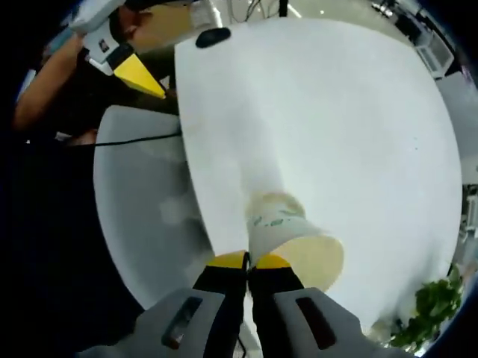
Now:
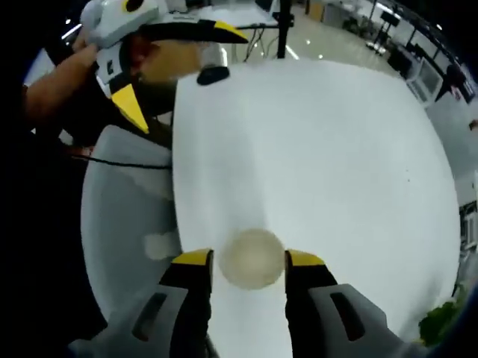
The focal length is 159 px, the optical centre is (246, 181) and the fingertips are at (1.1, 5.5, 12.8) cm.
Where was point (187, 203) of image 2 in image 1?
[201, 168]
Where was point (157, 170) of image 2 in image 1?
[167, 138]
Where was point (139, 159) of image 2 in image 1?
[146, 131]
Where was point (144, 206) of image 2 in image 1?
[158, 175]
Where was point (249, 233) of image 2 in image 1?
[268, 196]
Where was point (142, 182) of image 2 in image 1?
[152, 151]
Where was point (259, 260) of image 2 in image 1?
[281, 223]
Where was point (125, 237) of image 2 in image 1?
[143, 209]
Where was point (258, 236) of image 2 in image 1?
[278, 199]
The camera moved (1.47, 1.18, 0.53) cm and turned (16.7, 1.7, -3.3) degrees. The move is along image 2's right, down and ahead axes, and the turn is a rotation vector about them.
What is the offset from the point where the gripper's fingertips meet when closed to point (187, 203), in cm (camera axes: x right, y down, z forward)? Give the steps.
Same point in image 1: (201, 168)
Lens distortion: small
Corrected for the turn = (201, 168) rotated by (-16.7, -1.7, 3.3) degrees = (195, 212)
Shift in y = 212 - 203 = 9 px, too small to triangulate
Estimated depth ≈ 28.6 cm
Right of the camera ≈ -11.3 cm
Down from the camera ≈ 4.2 cm
Offset = (right, down, depth) - fingertips = (-11.3, 4.2, 28.6) - (1.1, 5.5, 12.8) = (-12.4, -1.3, 15.8) cm
Between the fingers? no
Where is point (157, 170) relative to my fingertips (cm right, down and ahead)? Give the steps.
Same point in image 1: (167, 138)
Lens distortion: too large to triangulate
Estimated depth ≈ 29.4 cm
Right of the camera ≈ -18.5 cm
Down from the camera ≈ -2.3 cm
Offset = (right, down, depth) - fingertips = (-18.5, -2.3, 29.4) - (1.1, 5.5, 12.8) = (-19.6, -7.8, 16.6) cm
Between the fingers? no
